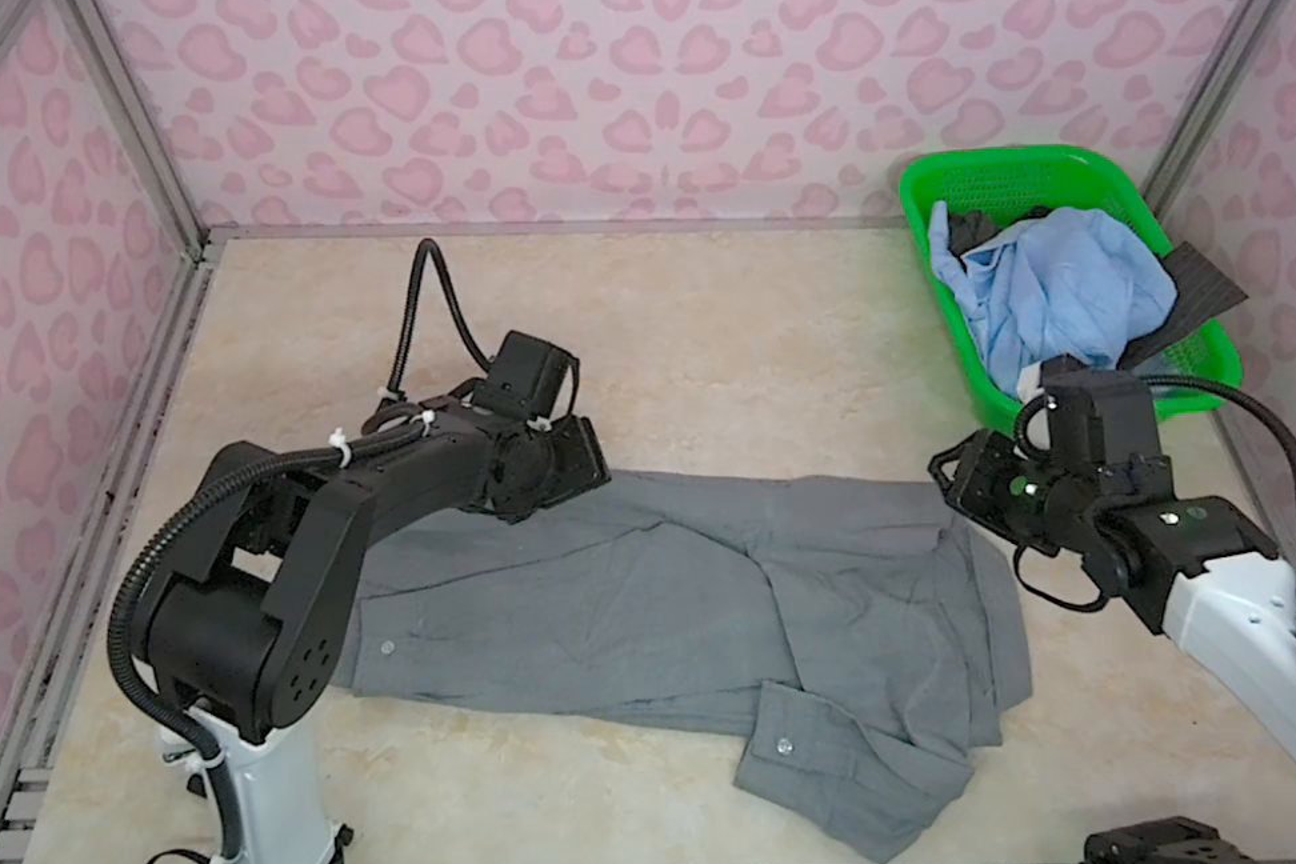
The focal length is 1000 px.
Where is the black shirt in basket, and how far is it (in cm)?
(1202, 294), 100.9 cm
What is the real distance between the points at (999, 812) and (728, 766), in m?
0.219
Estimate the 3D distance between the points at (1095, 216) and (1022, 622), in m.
0.430
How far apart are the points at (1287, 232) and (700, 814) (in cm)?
81.8
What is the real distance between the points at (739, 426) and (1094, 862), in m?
0.492
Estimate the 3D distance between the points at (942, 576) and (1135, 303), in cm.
33.2
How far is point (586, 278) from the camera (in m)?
1.179
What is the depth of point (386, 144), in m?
1.168
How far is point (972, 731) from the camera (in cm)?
82.5
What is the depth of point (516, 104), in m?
1.129
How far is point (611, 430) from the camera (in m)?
1.051
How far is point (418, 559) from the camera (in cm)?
93.3
